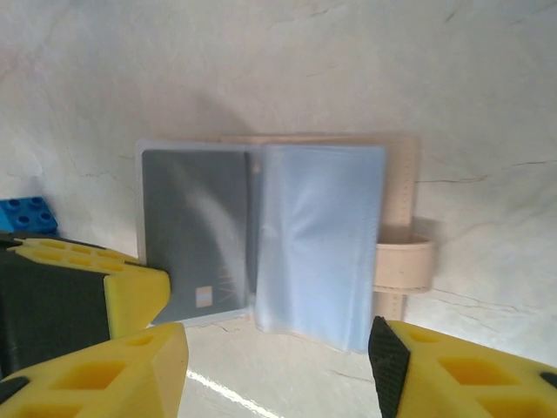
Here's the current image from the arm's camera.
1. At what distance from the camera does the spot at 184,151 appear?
16 cm
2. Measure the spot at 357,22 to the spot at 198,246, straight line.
13 cm
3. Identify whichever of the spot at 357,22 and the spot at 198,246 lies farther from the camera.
the spot at 198,246
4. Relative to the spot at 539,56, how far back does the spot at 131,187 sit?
11 cm
